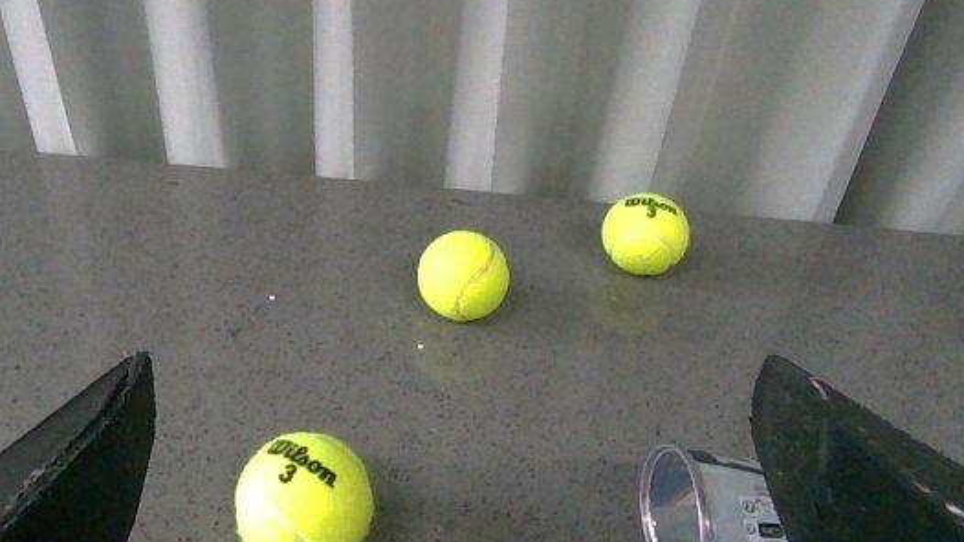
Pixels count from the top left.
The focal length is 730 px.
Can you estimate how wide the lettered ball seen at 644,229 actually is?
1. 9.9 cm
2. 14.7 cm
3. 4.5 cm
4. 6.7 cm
4.
